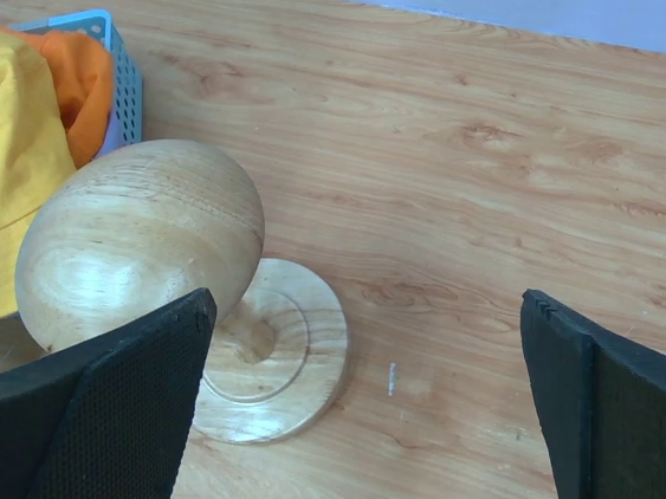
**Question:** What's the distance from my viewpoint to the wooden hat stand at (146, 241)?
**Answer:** 23.3 cm

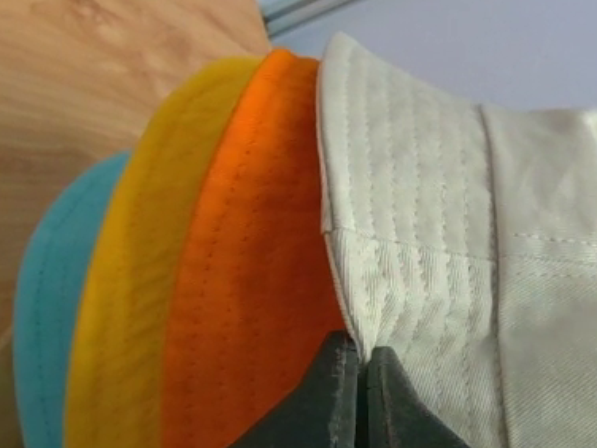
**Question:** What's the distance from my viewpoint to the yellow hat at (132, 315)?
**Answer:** 14.3 cm

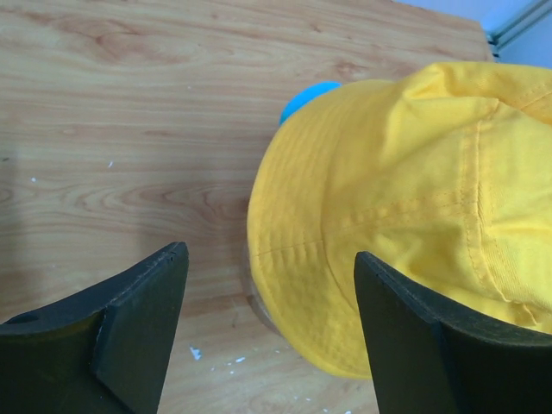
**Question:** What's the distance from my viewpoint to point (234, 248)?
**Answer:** 37.3 cm

